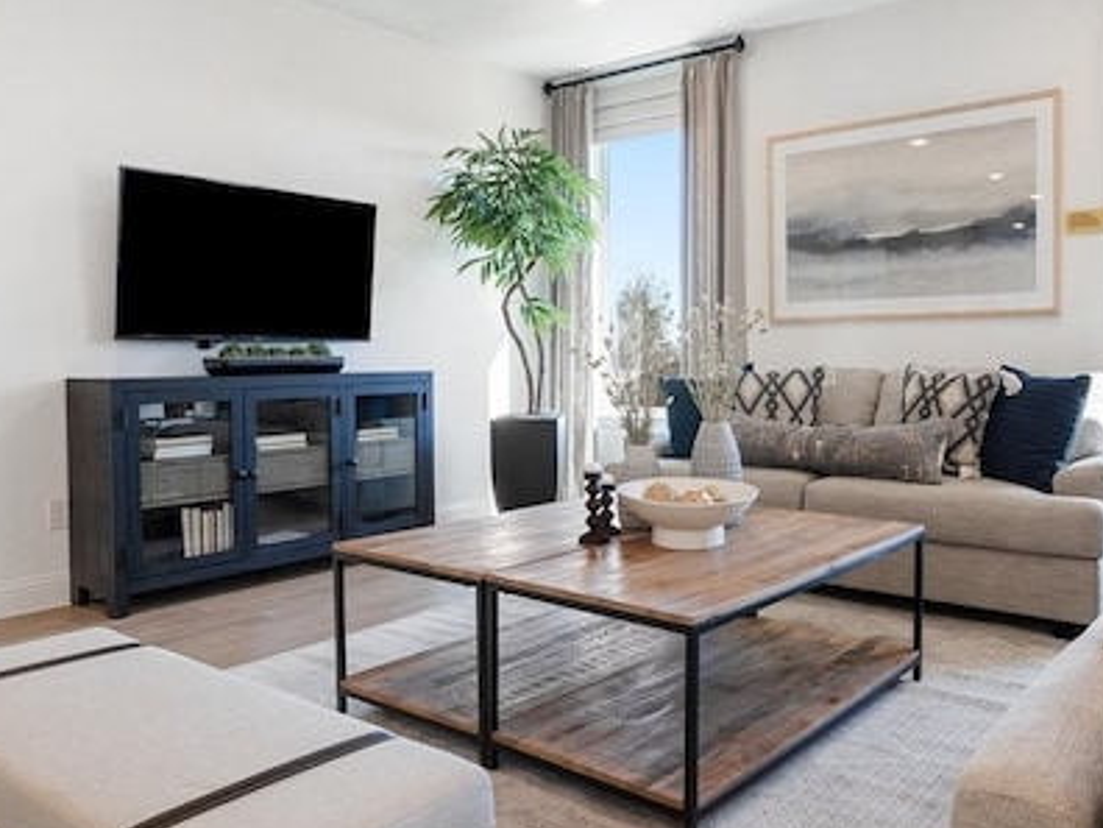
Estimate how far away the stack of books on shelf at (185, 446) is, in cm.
364.6
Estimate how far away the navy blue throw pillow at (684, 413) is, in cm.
422.7
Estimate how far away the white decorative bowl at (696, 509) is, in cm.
238.1
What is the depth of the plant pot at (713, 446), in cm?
277.3
